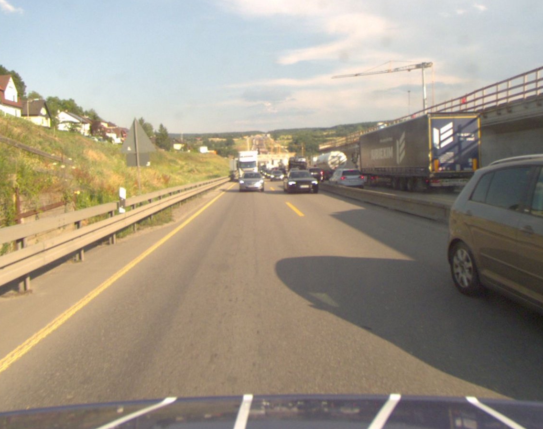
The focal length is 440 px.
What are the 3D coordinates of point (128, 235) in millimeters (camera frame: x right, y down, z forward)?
(-3594, 501, 10760)

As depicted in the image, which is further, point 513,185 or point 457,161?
point 457,161

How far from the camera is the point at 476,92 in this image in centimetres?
2932

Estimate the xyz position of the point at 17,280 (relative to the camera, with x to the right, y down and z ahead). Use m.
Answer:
(-2.97, 0.76, 4.98)

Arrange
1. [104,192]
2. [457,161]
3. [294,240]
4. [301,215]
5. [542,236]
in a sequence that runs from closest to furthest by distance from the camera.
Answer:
1. [542,236]
2. [294,240]
3. [301,215]
4. [104,192]
5. [457,161]

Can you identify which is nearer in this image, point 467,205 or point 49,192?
point 467,205

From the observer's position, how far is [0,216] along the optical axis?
8.10 metres

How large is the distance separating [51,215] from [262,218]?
262 inches

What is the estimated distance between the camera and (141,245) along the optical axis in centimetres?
1009

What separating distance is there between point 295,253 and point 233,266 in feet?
5.03

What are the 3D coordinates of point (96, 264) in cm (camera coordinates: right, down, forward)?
(-329, 92, 807)

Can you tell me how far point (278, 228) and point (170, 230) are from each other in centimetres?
307

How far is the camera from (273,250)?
356 inches

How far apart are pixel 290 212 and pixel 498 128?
18680 mm

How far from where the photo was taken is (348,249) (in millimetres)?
8926

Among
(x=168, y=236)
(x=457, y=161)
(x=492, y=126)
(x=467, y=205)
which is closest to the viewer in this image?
(x=467, y=205)

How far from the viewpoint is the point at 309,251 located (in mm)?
8826

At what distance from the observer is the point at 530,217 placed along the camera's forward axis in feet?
13.7

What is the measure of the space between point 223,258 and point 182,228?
15.3 ft

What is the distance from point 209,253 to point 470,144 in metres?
16.8

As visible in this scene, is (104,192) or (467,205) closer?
(467,205)

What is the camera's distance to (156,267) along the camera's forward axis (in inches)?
302

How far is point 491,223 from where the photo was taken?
4358mm
